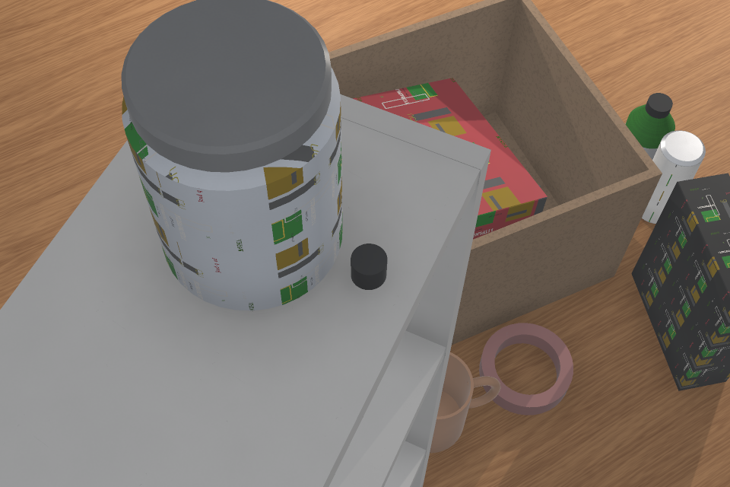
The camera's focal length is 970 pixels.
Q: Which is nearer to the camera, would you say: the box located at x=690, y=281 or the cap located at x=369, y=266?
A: The cap
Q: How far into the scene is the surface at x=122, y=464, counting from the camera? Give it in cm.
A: 41.1 centimetres
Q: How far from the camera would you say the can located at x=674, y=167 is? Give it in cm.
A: 114.1 centimetres
